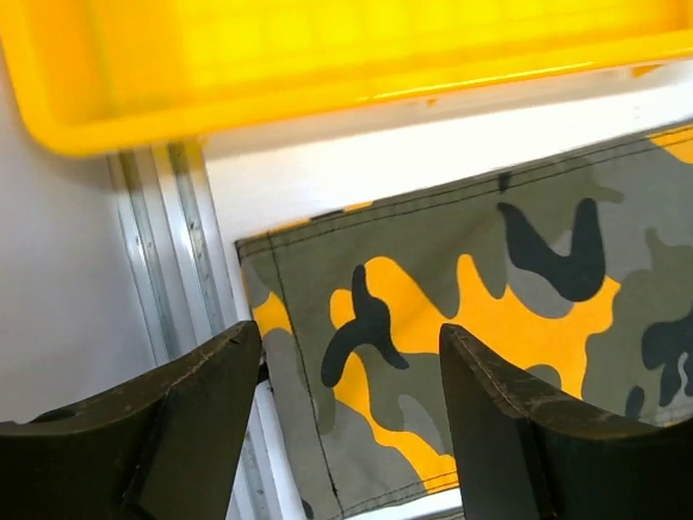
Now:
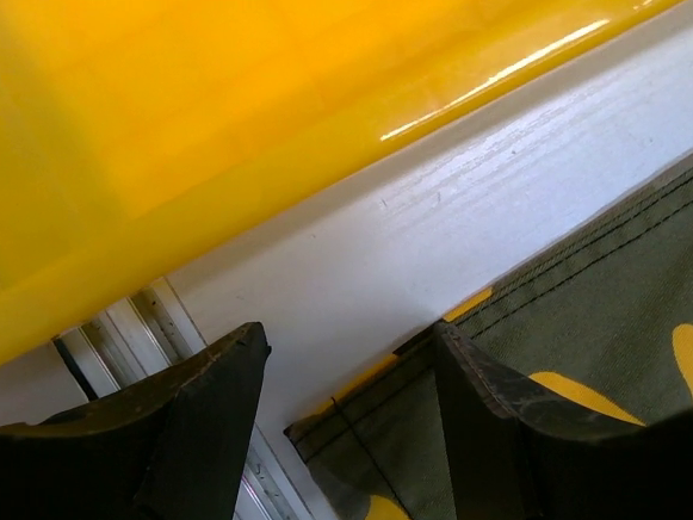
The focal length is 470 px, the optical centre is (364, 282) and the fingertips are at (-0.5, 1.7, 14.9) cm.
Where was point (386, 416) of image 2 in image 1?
[295, 249]
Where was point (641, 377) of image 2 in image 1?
[436, 277]
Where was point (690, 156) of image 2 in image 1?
[497, 170]
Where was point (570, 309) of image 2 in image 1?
[411, 228]
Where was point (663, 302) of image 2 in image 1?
[459, 239]
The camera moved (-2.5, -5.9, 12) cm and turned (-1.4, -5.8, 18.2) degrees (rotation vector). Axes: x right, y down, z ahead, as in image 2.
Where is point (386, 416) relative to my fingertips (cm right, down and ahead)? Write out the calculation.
Same point in image 1: (295, 249)
Lens distortion: small
Without the rotation = (295, 249) rotated by (1.4, 5.8, -18.2) degrees = (334, 254)
Parallax in y = 254 - 416 = -162 px
Pixels from centre = 254 - 282 = -28 px
Depth = (focal length * move down - pixels from centre * move ahead) / parallax = (470 * (-5.9) - (-28) * 12) / (-162) = (-2773 - (-336)) / (-162) = -2437 / (-162) = 15.0 cm
Right of the camera = (x - centre x) * depth / focal length = (386 - 364) * 15.0 / 470 = 0.7 cm
Down from the camera = (y - centre y) * depth / focal length = (416 - 282) * 15.0 / 470 = 4.3 cm
From the fingertips = (right, down, depth) - fingertips = (0.7, 4.3, 15.0) - (-0.5, 1.7, 14.9) = (1.2, 2.6, 0.1) cm
Between the fingers? maybe
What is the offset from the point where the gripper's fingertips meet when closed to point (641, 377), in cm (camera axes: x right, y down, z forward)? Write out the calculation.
Same point in image 1: (436, 277)
Lens distortion: small
Without the rotation = (436, 277) rotated by (1.4, 5.8, -18.2) degrees = (478, 235)
Parallax in x = 478 - 641 = -163 px
Pixels from centre = 478 - 364 = 114 px
Depth = (focal length * move right - pixels from centre * move ahead) / parallax = (470 * (-2.5) - 114 * 12) / (-163) = (-1175 - 1368) / (-163) = -2543 / (-163) = 15.6 cm
Right of the camera = (x - centre x) * depth / focal length = (641 - 364) * 15.6 / 470 = 9.2 cm
Down from the camera = (y - centre y) * depth / focal length = (377 - 282) * 15.6 / 470 = 3.2 cm
From the fingertips = (right, down, depth) - fingertips = (9.2, 3.2, 15.6) - (-0.5, 1.7, 14.9) = (9.7, 1.5, 0.7) cm
Between the fingers? no
